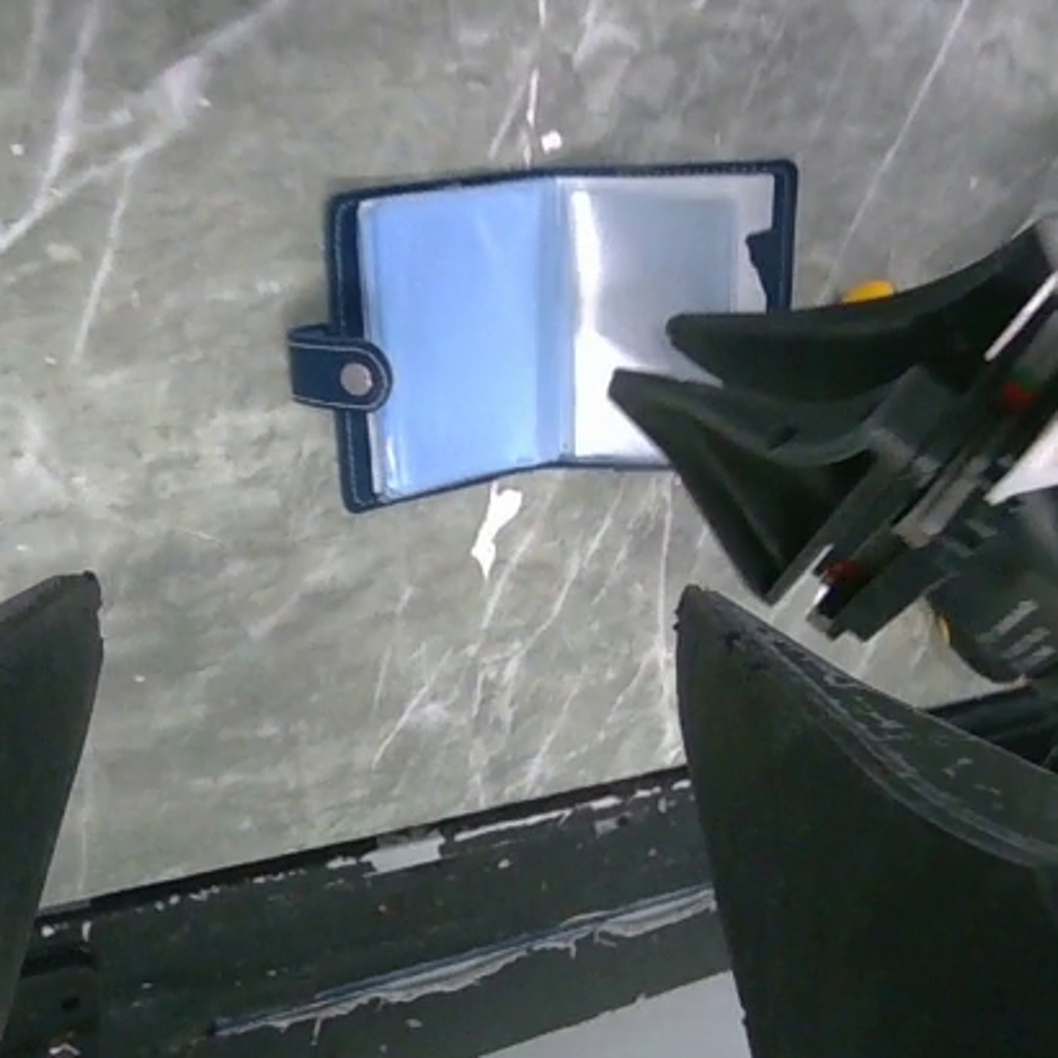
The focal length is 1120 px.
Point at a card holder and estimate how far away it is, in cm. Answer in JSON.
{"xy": [512, 279], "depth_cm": 36.3}
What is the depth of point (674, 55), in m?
0.37
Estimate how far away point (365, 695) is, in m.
0.40
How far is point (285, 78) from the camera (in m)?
0.32
